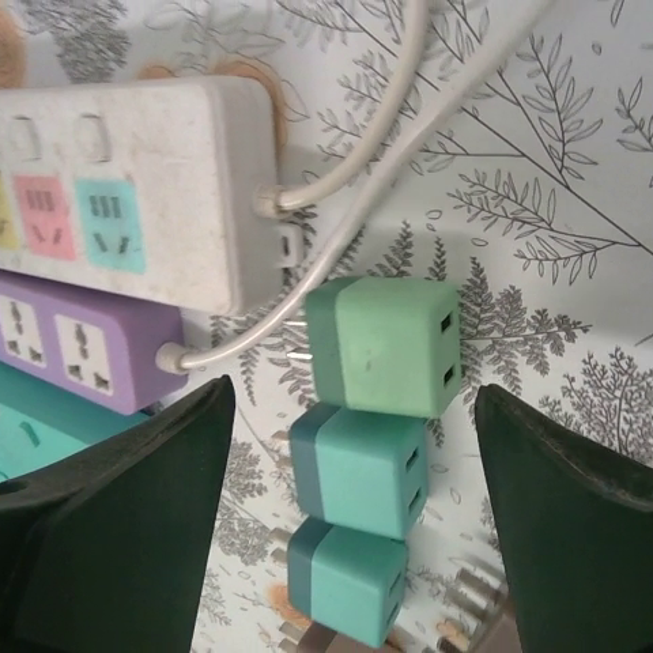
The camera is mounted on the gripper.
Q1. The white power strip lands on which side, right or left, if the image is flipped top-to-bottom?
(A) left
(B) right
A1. (A)

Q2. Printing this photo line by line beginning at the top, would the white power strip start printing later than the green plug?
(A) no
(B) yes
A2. (A)

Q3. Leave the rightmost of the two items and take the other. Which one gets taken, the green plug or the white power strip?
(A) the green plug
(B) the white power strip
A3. (B)

